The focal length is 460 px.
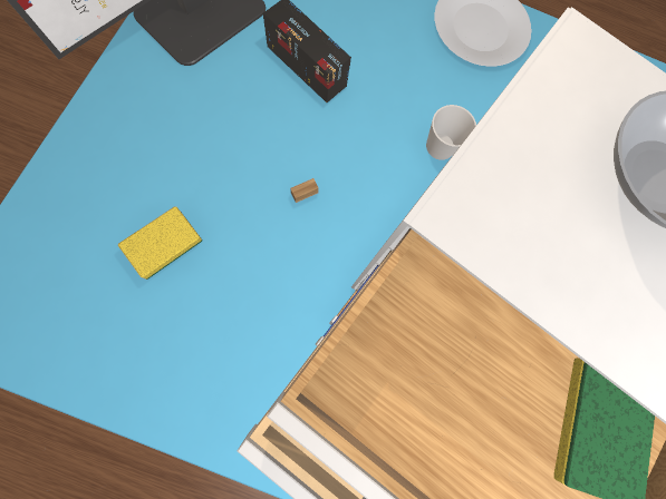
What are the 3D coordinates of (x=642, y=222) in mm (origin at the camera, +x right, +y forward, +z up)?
(270, 378, 24)

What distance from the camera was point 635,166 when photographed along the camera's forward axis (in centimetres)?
38.4

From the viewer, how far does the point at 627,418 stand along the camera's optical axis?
409 mm

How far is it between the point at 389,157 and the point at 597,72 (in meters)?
0.49

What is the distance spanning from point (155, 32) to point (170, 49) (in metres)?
0.05

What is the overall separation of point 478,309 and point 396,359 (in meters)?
0.10

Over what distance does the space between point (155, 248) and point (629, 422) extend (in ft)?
2.30

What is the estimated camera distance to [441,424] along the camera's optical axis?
1.389 feet

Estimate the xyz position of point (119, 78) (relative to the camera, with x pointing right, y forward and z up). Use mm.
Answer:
(-403, 876, 328)

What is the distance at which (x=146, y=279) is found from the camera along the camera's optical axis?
80.1 cm

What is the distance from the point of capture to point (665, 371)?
35.4 centimetres

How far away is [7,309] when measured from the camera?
0.79 m

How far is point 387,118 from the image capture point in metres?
0.89

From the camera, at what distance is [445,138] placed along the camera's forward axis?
34.81 inches

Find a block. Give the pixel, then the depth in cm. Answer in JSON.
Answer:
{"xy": [303, 191], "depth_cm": 82.1}

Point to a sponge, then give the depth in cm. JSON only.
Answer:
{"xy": [604, 440], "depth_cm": 40.4}
